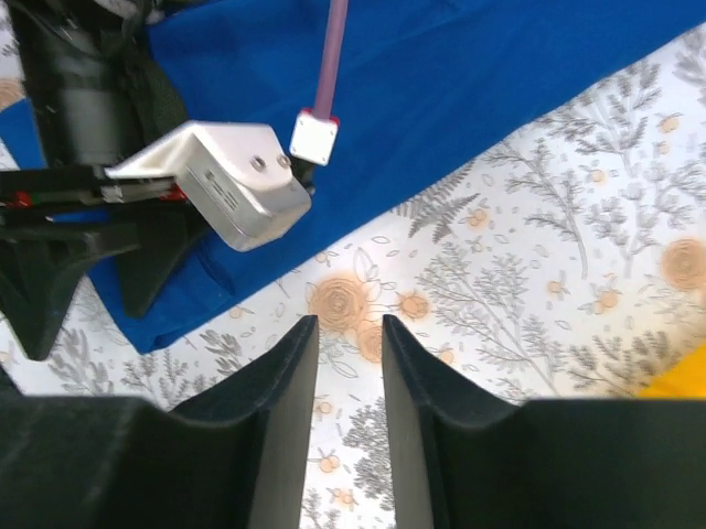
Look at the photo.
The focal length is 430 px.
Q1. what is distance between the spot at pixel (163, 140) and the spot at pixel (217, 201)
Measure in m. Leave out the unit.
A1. 0.031

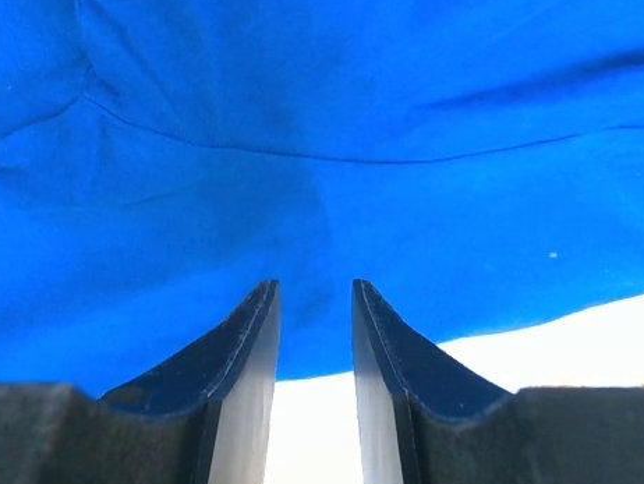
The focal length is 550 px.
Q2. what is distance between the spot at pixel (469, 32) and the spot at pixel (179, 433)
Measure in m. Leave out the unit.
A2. 0.128

